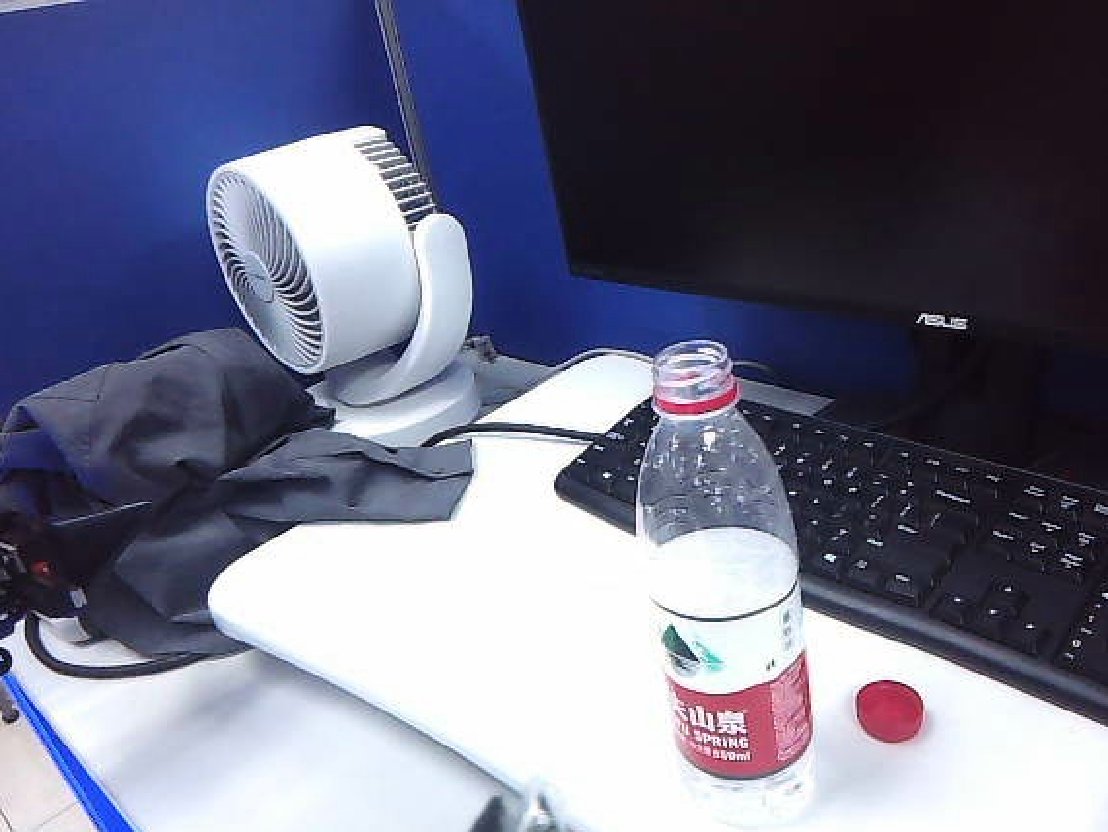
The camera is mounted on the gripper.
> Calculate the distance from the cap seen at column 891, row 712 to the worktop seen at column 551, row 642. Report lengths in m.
0.199 m.
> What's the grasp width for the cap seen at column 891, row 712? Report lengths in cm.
3.2 cm.
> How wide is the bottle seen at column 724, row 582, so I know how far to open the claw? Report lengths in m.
0.059 m.
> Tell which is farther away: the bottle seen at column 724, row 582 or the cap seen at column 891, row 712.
The cap.
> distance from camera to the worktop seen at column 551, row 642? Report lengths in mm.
537 mm.
